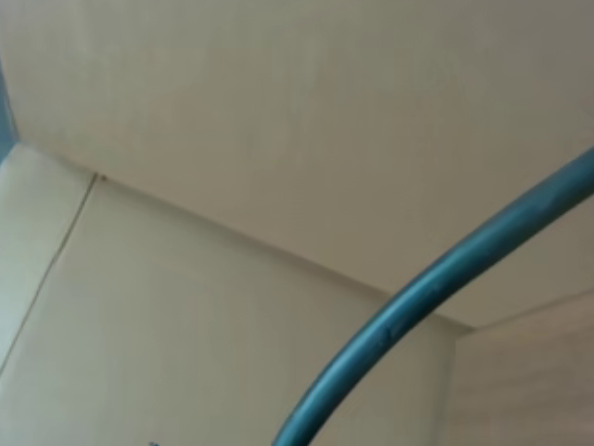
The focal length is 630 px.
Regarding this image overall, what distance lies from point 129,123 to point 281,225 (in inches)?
9.91

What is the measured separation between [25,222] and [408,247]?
535mm

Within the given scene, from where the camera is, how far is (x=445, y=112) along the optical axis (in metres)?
0.575

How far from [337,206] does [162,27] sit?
0.313 metres

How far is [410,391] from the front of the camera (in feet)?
3.410

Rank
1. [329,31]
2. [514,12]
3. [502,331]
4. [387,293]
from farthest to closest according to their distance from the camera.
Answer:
1. [387,293]
2. [502,331]
3. [329,31]
4. [514,12]

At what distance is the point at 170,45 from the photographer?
602 millimetres

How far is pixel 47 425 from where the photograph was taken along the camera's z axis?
2.610ft

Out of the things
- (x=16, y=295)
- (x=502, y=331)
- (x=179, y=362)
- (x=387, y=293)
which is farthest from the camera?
(x=387, y=293)

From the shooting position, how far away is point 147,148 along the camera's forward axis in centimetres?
80.2

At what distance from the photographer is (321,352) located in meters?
0.978

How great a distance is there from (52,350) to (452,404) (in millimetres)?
625

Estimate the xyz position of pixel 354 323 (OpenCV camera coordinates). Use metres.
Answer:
(0.093, 0.165, 1.015)

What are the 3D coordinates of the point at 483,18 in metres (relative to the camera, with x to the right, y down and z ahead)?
(0.135, -0.148, 0.472)

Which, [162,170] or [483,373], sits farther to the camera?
[483,373]

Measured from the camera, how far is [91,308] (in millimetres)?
866

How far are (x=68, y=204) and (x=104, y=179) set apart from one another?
0.217 feet

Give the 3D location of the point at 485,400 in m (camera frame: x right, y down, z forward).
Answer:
(0.278, 0.264, 0.921)

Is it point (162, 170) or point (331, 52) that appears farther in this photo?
point (162, 170)

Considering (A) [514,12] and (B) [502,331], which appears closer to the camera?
(A) [514,12]

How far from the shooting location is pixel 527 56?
494 millimetres

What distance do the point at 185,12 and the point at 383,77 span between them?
18.2 cm

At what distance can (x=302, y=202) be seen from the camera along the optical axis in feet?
2.643
